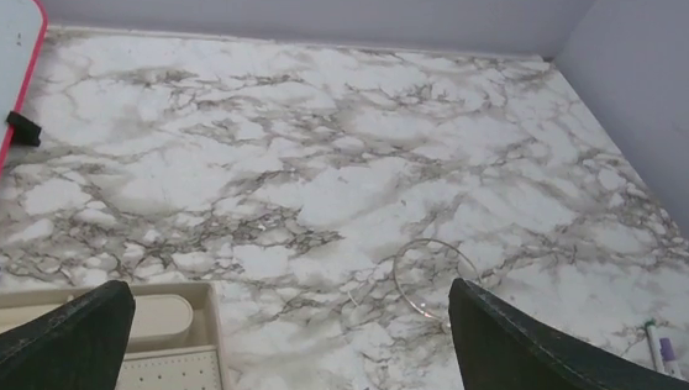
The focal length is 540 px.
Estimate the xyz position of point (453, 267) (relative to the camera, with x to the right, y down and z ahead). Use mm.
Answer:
(123, 83, 614)

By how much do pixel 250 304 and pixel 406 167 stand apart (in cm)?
29.5

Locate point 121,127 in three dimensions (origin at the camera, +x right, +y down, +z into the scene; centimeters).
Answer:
(-24.3, -7.3, 57.2)

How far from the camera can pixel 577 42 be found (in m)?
1.001

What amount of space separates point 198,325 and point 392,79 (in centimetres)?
52.5

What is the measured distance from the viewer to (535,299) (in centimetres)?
63.0

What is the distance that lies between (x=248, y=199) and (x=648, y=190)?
644 millimetres

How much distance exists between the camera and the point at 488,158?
0.763 metres

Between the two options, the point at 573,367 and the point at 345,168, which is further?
the point at 345,168

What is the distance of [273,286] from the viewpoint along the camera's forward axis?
0.516 metres

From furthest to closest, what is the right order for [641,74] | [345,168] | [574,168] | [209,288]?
[641,74]
[574,168]
[345,168]
[209,288]

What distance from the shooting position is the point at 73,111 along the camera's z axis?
56.4 centimetres

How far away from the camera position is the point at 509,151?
2.597ft

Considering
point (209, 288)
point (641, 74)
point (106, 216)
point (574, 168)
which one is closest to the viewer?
point (209, 288)

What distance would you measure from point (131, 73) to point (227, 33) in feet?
0.536

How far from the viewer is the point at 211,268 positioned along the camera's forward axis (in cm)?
50.6

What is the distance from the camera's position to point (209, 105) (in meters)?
0.640

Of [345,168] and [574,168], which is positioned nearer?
[345,168]

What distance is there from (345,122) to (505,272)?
0.274 metres

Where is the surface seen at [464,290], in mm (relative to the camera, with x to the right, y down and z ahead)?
(31, 25, 138)

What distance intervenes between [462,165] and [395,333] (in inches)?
11.39

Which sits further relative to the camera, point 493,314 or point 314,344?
point 314,344

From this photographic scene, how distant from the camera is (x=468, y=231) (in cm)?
65.9
